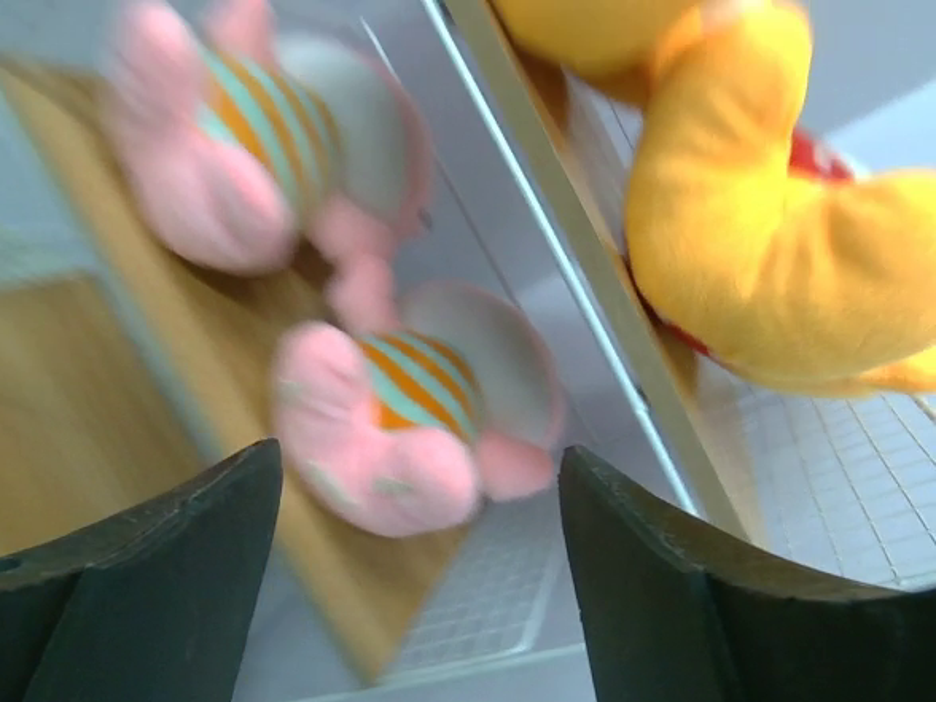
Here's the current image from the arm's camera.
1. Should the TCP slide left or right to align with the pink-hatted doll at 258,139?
left
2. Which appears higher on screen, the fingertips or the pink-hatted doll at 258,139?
the pink-hatted doll at 258,139
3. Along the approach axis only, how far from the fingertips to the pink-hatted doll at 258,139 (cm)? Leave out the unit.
14
